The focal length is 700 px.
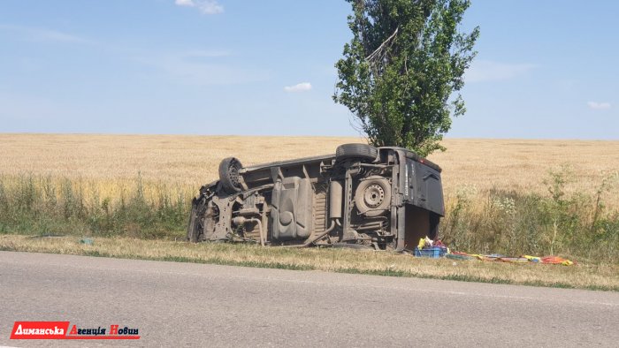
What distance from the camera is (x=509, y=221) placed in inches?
557

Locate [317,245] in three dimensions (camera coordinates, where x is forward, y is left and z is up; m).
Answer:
(12.80, -0.14, -1.32)

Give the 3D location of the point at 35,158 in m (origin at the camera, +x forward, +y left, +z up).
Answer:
(35.59, 13.98, 0.79)

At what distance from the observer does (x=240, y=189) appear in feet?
46.0

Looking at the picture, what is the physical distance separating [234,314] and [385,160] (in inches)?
260

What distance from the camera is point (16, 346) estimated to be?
5.39 meters

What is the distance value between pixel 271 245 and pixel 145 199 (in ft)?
19.7

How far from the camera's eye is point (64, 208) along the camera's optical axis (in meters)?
17.5

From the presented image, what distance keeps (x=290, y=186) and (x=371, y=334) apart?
7.47 metres

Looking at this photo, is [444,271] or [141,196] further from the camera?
[141,196]

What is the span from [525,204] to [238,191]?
624cm

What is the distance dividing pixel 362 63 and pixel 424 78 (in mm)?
1511

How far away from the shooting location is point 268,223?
13.6m

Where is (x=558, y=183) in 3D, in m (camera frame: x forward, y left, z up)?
(13.55, -4.84, -0.18)

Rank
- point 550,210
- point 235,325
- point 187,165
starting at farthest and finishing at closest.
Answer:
point 187,165
point 550,210
point 235,325

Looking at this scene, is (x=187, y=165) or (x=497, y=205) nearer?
(x=497, y=205)

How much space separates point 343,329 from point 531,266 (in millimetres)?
5981

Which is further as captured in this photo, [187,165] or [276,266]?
[187,165]

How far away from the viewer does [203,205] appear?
14.4 metres

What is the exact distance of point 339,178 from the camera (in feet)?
42.1

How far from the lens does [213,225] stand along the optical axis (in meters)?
14.1

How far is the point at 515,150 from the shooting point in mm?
45000

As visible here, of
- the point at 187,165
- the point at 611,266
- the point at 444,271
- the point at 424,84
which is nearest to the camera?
the point at 444,271
